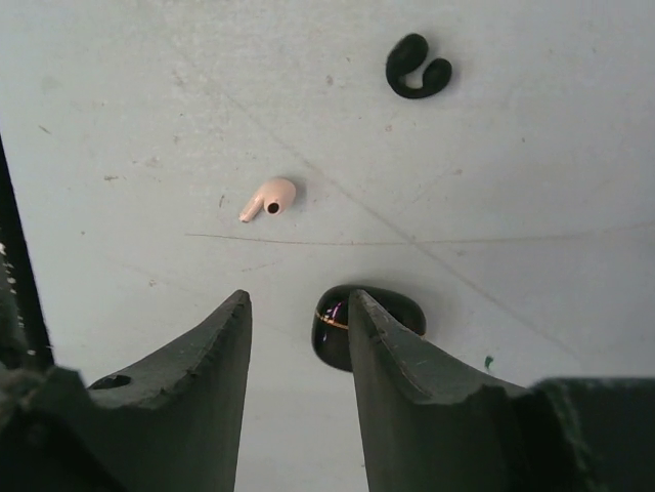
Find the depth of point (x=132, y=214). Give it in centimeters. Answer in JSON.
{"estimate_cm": 22.1}
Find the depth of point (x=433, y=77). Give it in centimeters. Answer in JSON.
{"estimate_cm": 18.0}
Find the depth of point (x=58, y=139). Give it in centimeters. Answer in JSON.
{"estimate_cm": 21.0}
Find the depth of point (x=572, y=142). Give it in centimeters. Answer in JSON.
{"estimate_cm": 19.4}
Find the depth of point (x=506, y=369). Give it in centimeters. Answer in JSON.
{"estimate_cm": 23.4}
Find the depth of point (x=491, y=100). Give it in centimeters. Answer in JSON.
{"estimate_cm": 19.0}
